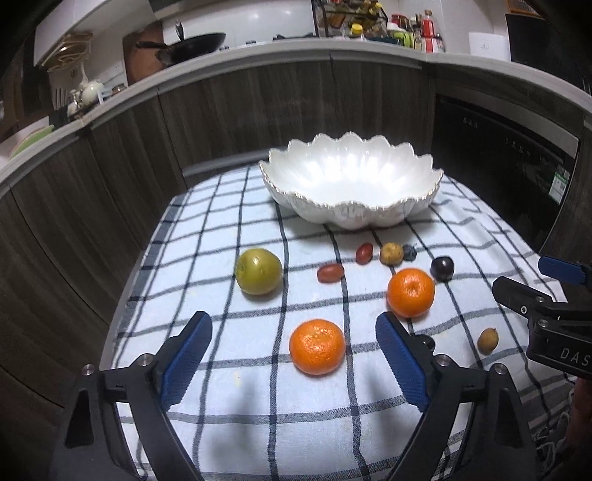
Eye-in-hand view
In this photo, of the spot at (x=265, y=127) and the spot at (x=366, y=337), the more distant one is the spot at (x=265, y=127).
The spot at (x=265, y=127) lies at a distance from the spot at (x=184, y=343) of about 76.7 centimetres.
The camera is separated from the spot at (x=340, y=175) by 41.1 centimetres.
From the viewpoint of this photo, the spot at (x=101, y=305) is 62.3 centimetres away.
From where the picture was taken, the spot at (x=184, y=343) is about 7.8 centimetres away.
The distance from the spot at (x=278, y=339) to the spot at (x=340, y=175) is 32.9 centimetres.
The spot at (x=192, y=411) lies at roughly 14.3 centimetres from the camera.
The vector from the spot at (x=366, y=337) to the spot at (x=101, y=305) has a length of 92.3 centimetres.
